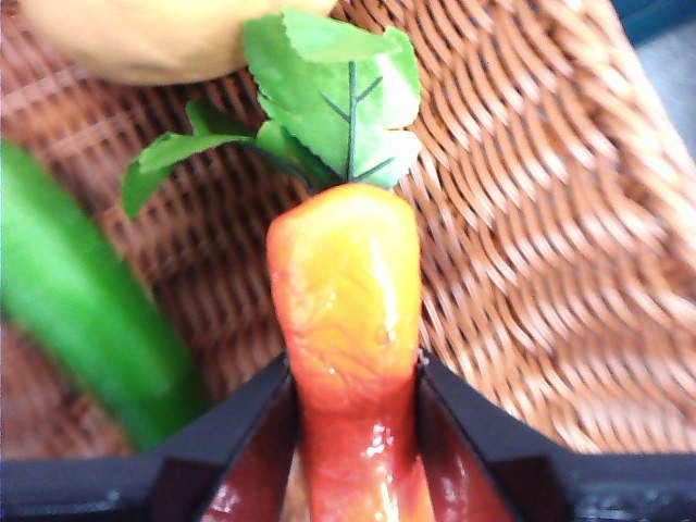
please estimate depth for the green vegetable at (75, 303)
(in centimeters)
12.1 cm.

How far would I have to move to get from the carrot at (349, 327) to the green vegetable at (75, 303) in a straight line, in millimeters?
74 mm.

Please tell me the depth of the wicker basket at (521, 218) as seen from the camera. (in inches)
5.7 in.

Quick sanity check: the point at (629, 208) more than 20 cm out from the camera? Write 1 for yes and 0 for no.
0

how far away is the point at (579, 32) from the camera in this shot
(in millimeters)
115 mm.

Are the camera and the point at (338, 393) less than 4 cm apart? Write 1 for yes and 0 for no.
0

